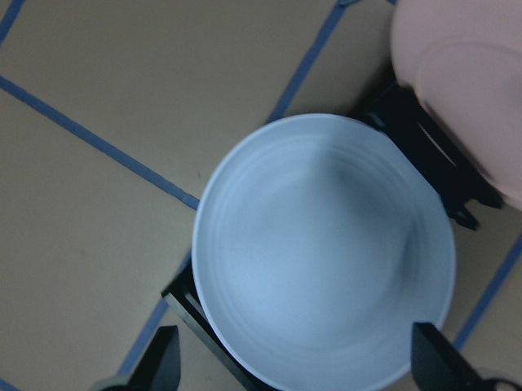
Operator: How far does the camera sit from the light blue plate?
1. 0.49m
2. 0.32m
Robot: 2
